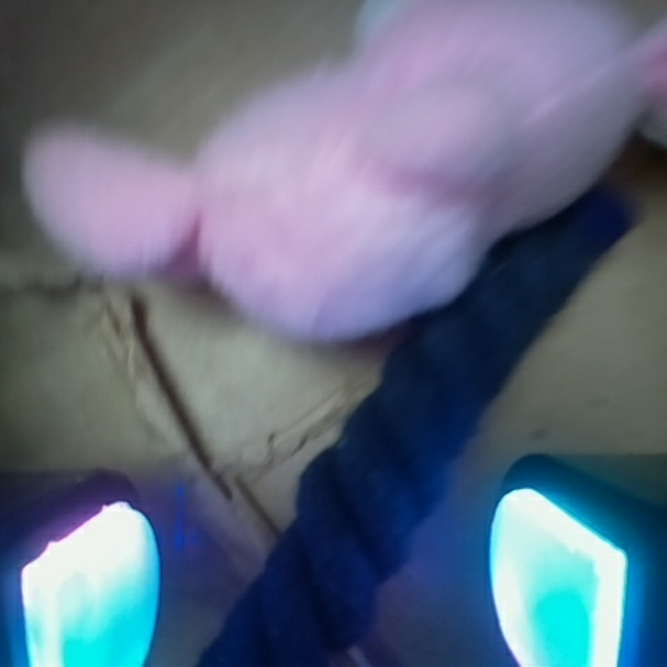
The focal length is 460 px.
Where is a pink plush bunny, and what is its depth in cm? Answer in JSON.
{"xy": [342, 207], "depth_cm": 4.8}
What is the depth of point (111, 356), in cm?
8.0
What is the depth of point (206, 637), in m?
0.076
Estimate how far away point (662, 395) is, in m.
0.076
